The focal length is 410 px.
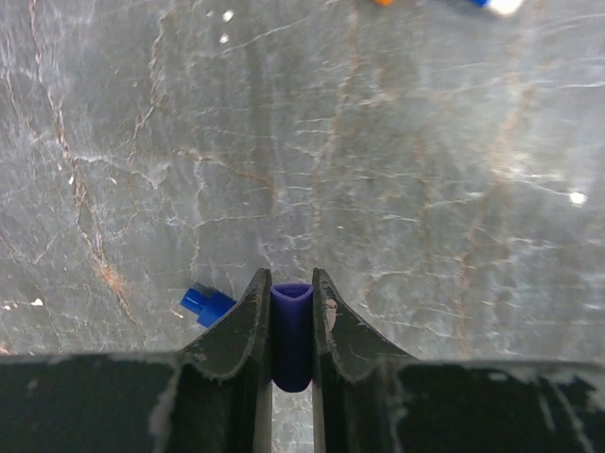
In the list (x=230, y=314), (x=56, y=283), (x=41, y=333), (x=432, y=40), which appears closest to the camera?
(x=230, y=314)

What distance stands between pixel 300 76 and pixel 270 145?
2.7 centimetres

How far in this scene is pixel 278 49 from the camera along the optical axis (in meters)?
0.137

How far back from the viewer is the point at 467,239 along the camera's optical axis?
0.151 metres

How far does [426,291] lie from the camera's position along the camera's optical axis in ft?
0.540

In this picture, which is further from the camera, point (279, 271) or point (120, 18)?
point (279, 271)

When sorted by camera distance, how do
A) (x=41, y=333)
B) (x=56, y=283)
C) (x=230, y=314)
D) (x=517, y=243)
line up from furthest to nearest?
(x=41, y=333) > (x=56, y=283) > (x=517, y=243) > (x=230, y=314)

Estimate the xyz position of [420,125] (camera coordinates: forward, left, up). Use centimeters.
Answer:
(13.8, -4.0, 3.4)

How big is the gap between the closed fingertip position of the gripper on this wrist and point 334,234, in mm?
26

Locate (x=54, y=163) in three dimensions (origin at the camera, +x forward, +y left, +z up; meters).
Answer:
(0.177, 0.109, 0.028)

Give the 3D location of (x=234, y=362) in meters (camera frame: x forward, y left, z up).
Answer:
(0.071, 0.012, -0.024)

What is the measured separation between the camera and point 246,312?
100 mm

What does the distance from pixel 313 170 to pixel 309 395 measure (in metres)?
0.119

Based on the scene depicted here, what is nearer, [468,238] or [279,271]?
[468,238]

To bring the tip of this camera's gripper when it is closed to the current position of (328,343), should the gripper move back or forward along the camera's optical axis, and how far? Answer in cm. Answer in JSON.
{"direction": "back", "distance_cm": 6.7}

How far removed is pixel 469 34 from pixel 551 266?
0.286 feet

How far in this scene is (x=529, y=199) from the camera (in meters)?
0.140

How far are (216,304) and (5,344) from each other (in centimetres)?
15.8

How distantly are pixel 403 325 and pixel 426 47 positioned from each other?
0.109 meters

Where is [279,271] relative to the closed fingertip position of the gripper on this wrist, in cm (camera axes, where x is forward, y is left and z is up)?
(2.7, 0.7, 0.0)

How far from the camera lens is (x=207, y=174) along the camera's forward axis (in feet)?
0.535

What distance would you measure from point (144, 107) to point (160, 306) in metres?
0.097

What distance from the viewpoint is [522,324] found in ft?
0.530

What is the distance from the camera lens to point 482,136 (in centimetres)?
13.5

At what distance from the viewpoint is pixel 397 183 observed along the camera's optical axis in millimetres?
148

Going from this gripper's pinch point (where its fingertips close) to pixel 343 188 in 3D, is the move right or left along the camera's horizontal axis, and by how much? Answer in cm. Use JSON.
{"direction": "right", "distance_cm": 1.8}

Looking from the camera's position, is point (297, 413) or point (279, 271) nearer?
point (279, 271)
